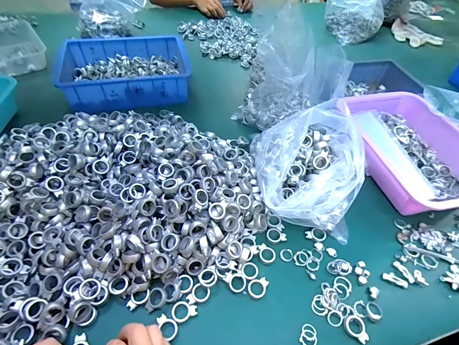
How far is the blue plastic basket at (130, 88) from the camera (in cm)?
69.3
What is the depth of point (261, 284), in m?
0.394
